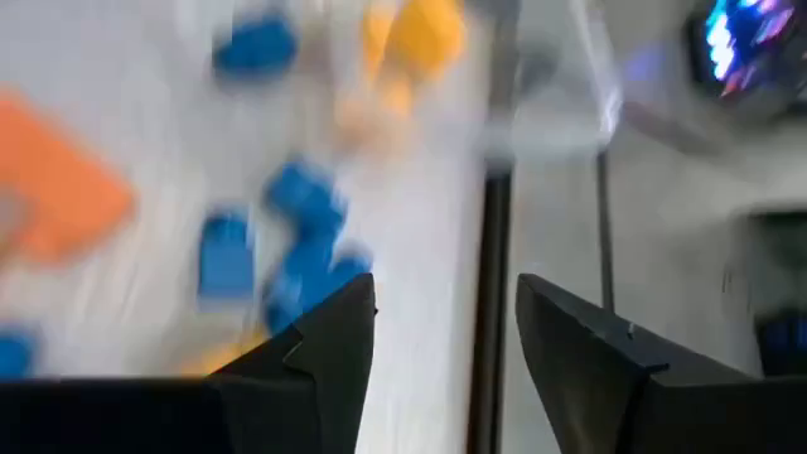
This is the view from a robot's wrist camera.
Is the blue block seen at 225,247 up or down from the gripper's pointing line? down
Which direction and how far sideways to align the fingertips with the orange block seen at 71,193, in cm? 19.4cm left
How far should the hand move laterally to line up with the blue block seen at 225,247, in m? 0.120m left
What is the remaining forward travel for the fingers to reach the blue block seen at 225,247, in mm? approx. 137mm
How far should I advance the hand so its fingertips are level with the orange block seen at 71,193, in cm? approx. 12.0cm
